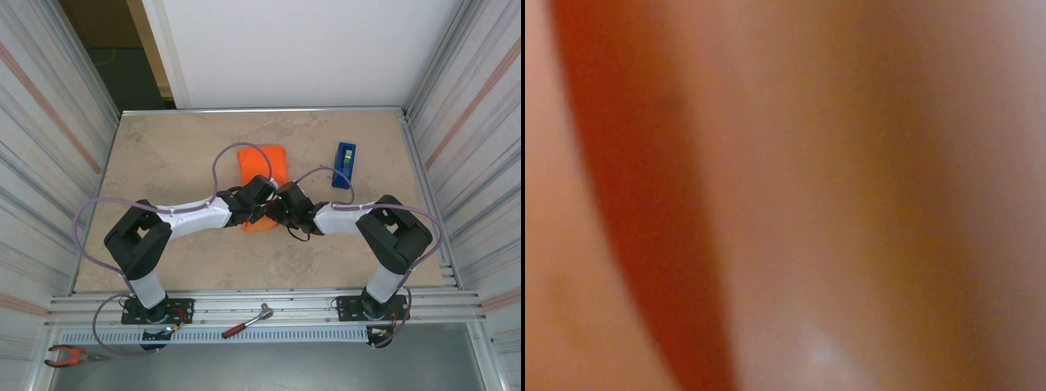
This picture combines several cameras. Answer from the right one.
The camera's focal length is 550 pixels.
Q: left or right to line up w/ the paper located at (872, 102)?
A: right
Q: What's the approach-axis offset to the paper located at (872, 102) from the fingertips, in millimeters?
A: 8
